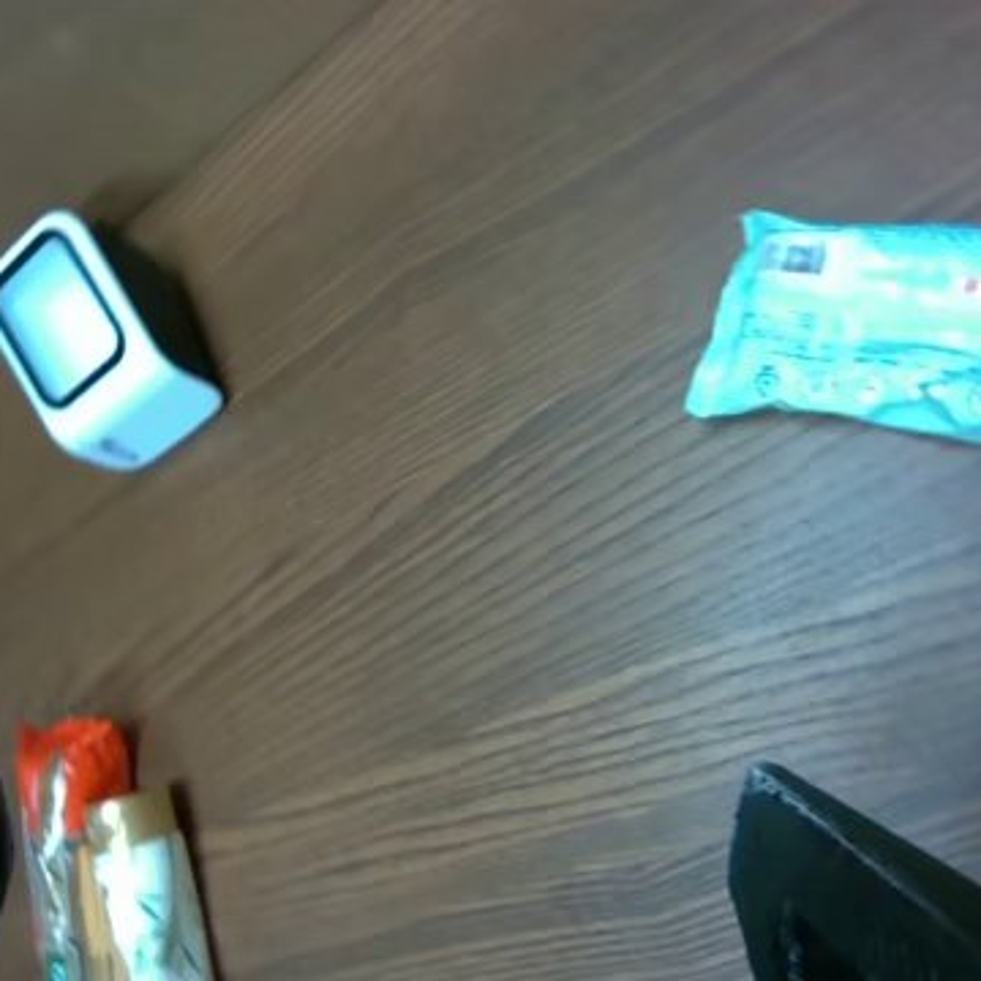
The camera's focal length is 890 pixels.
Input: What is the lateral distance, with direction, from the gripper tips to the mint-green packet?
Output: 180 millimeters to the right
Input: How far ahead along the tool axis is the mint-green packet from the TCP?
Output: 225 millimeters
